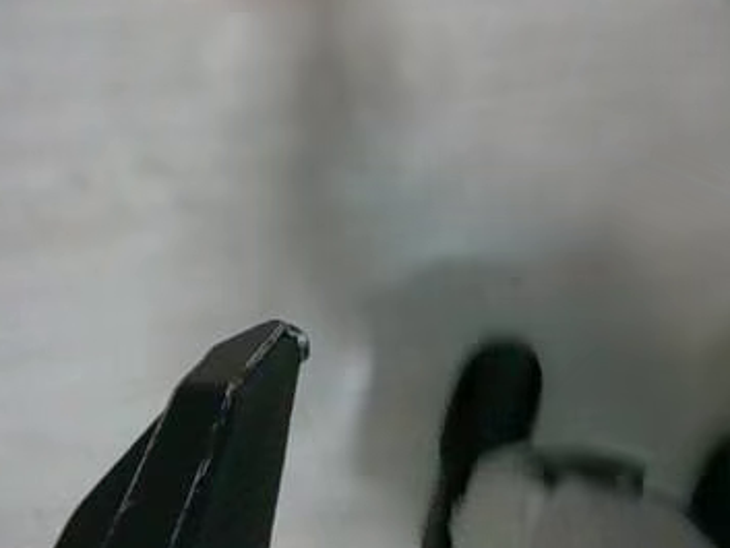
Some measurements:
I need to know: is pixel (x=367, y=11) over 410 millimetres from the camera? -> Yes.
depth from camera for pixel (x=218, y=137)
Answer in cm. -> ~60.5 centimetres.
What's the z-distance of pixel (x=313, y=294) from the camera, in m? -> ~0.596 metres.
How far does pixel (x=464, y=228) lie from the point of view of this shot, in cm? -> ~59.2 centimetres.
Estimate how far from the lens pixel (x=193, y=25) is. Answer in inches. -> ~24.1 inches.
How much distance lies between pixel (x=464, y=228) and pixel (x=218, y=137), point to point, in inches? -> ~7.2 inches.
